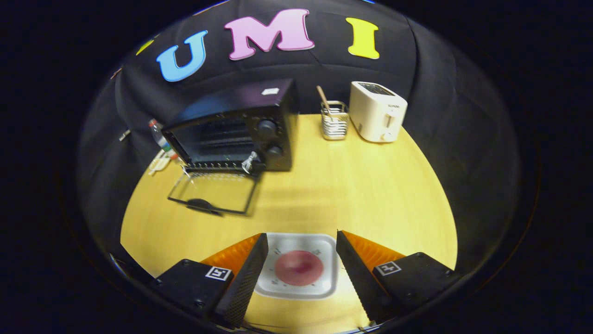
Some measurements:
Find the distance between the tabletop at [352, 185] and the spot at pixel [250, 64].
Around 25.9 inches
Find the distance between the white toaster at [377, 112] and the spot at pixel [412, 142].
Around 9.7 inches
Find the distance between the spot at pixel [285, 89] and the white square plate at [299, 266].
Around 16.0 inches
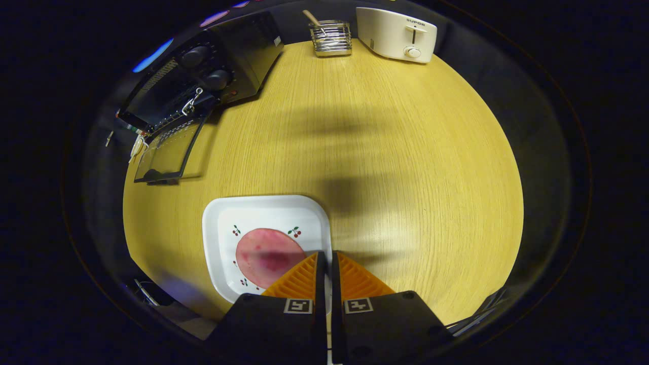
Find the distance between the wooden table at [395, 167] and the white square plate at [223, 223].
Around 8.7 inches
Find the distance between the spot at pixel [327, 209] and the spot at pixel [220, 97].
Around 9.8 inches
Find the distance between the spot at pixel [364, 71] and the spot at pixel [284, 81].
Around 5.4 inches
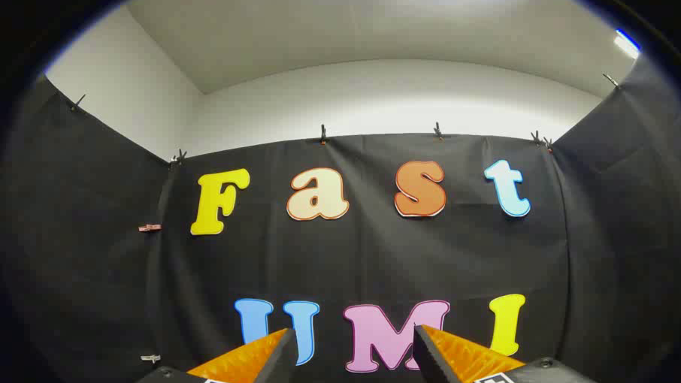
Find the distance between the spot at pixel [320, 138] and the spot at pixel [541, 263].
Around 41.4 inches
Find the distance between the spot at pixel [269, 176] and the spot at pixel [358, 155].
Around 14.5 inches
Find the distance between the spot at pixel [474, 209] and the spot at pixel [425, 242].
Around 9.2 inches
